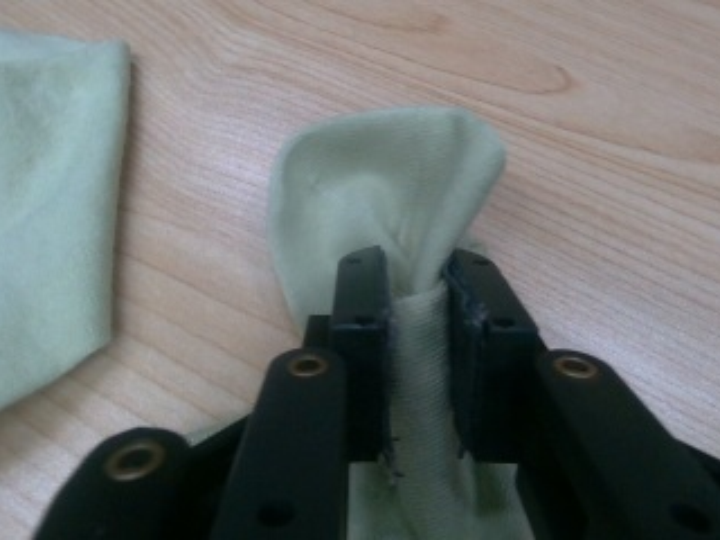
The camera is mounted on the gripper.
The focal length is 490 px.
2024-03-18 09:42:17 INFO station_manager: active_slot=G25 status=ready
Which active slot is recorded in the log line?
G25
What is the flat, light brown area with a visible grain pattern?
It is a surface with a wood-grain finish.
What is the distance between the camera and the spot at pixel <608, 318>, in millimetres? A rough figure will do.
116
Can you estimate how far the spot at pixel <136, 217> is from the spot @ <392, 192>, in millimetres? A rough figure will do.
68
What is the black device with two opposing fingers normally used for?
Grasping and holding objects
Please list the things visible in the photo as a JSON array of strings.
["pale green fabric", "black gripper", "wood-grain surface"]
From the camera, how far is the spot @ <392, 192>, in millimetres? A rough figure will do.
100
